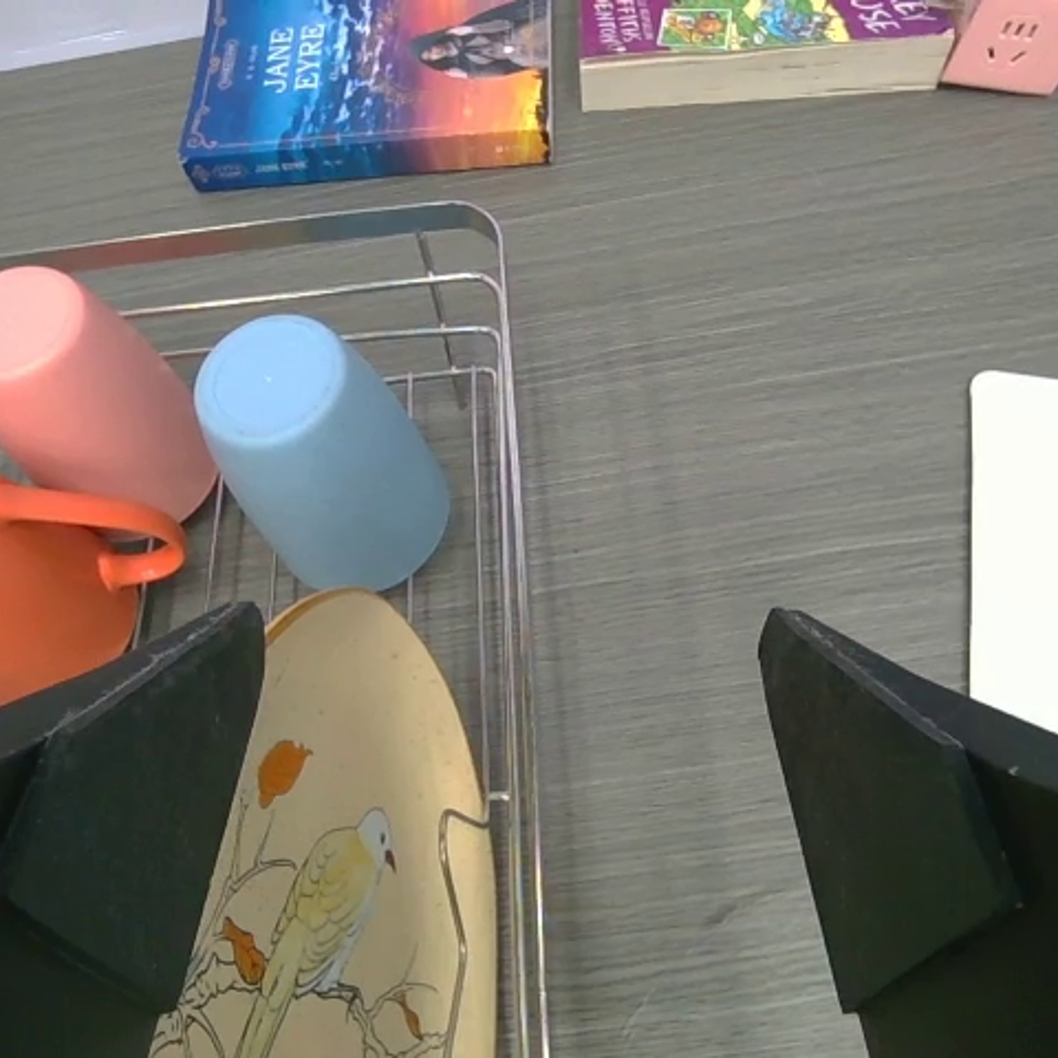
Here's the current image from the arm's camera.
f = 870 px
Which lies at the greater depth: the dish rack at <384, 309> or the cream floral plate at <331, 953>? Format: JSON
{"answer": "dish rack"}
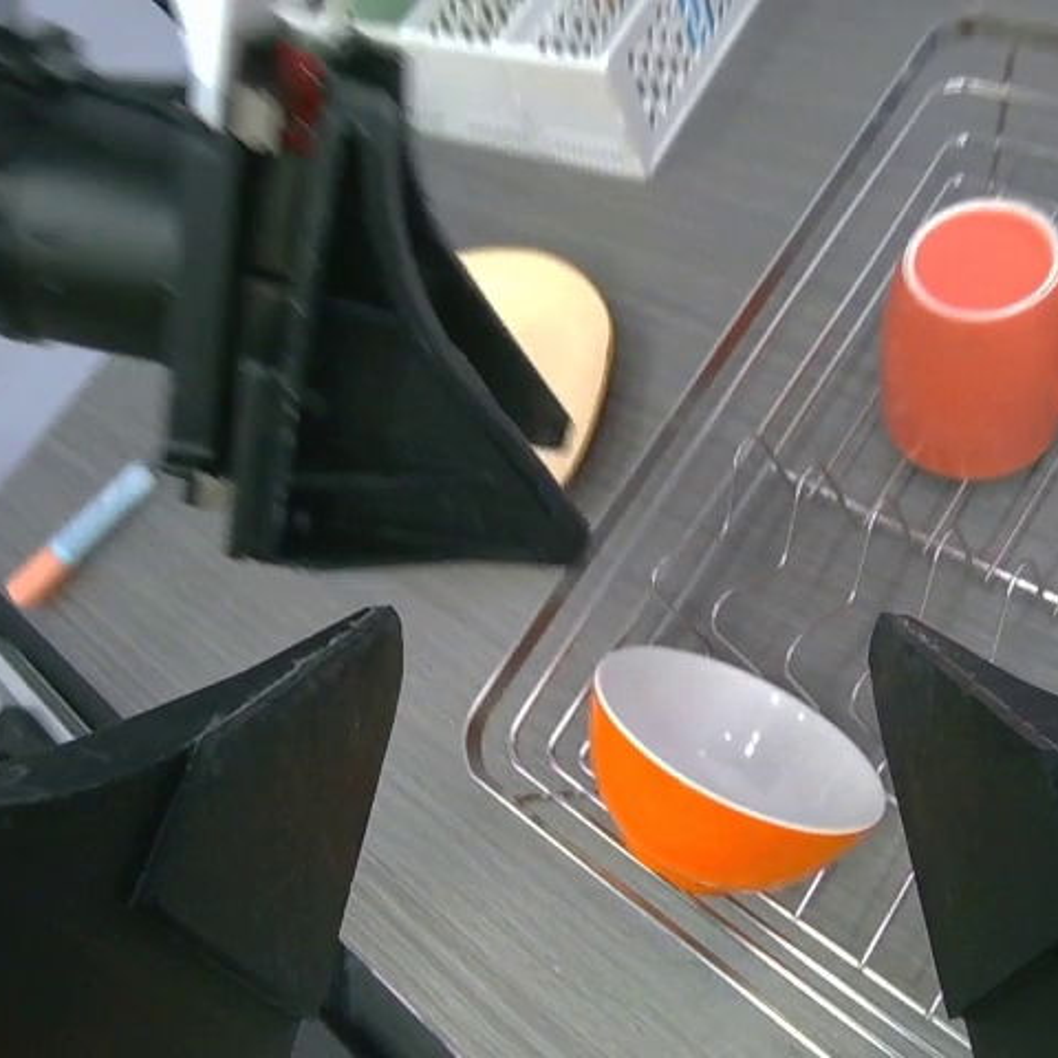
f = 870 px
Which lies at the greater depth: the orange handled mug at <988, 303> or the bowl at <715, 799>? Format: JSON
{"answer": "orange handled mug"}
